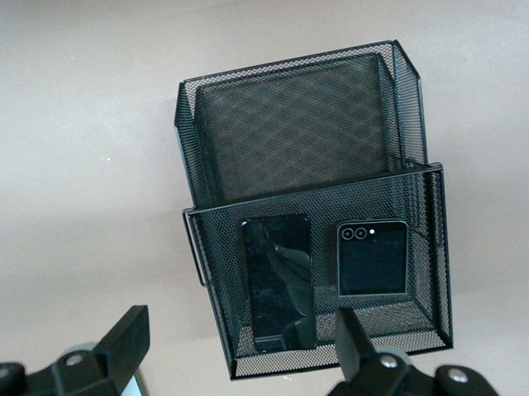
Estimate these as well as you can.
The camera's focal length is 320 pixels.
- Looking at the image, is the small squarish black phone at <373, 257> situated on the gripper's left or right?
= right
- Left of the end effector or right of it, where's the long black phone at <277, 280>?
= right
- What's the camera's distance to the small squarish black phone at <373, 257>? [centimeters] Roughly is fine. Number only.
= 33
- In the approach direction, what's the distance between the fingertips and the long black phone at <277, 280>? [centimeters] Roughly is fine. Number only.
= 17
